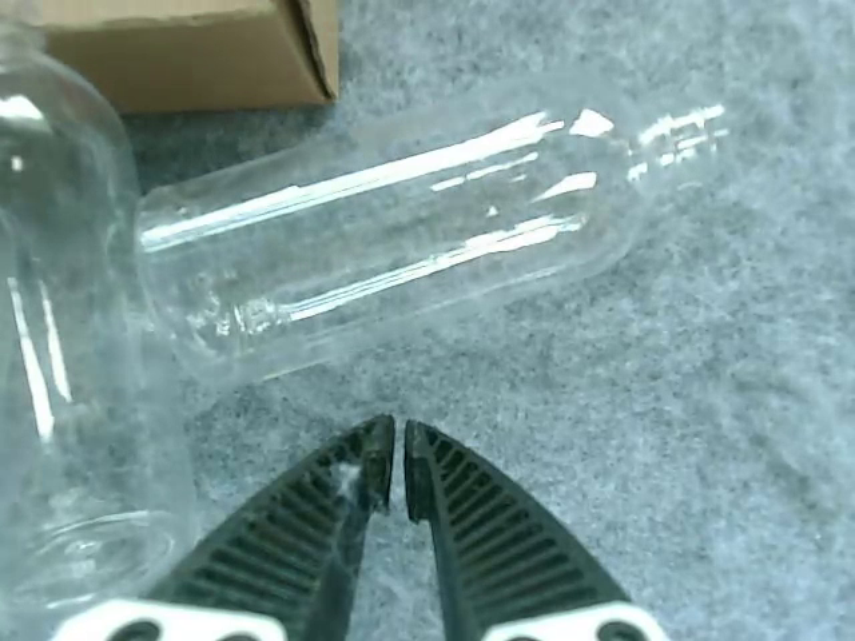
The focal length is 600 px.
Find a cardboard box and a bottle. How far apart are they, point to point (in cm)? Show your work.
Cardboard box: pixel (155, 54), depth: about 11.8 cm
Bottle: pixel (286, 259), depth: about 14.3 cm
Difference across the image: about 4.2 cm
Depth difference = 14.3 - 11.8 = 2.5 cm
Straight-line distance = sqrt(difference across the image^2 + depth difference^2) = sqrt(4.2^2 + 2.5^2) = 4.9 cm
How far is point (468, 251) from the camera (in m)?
0.141
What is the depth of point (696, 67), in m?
0.144
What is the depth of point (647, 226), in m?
0.140
